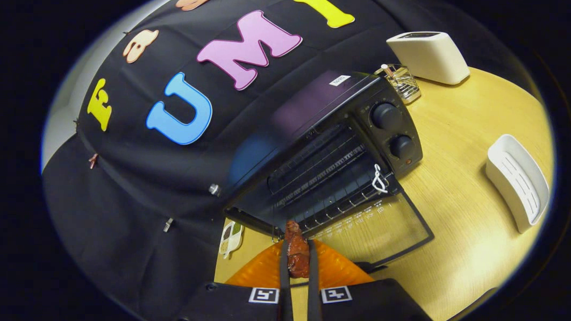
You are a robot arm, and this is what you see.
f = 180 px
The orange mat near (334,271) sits 7.4 centimetres from the camera.
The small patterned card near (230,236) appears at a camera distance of 55.0 centimetres.
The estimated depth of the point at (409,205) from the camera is 21.9 centimetres.
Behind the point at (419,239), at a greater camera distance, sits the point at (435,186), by 3.4 centimetres.
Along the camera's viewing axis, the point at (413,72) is 36.5 centimetres out.
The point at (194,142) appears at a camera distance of 74.8 centimetres.
